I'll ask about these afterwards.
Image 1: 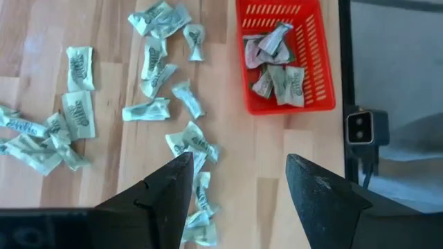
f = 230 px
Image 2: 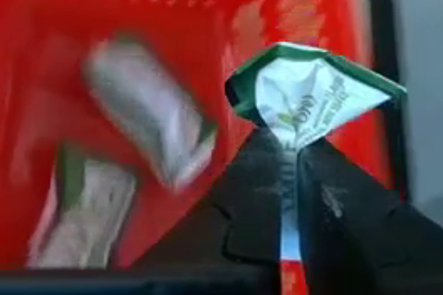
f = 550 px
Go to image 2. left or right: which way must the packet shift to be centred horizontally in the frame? right
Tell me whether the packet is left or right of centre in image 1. left
